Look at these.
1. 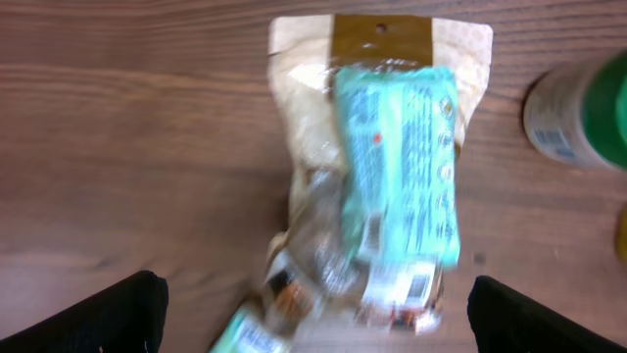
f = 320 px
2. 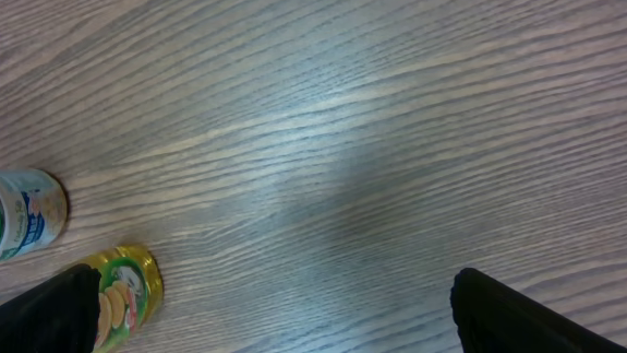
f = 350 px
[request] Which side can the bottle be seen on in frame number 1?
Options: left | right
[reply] right
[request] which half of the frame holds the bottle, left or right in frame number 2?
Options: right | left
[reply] left
